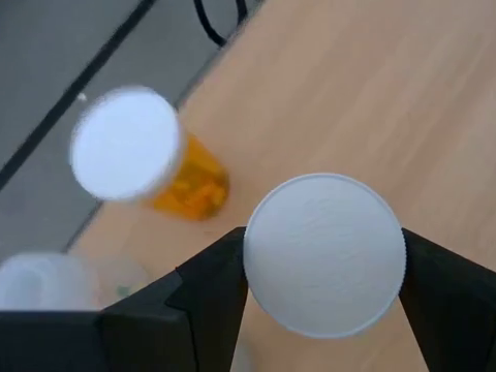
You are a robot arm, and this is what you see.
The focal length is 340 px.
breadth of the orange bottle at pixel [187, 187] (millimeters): 35
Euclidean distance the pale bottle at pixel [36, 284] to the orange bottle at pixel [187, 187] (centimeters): 6.4
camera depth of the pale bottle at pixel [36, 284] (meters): 0.120
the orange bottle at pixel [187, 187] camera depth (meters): 0.143
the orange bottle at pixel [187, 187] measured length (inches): 2.8
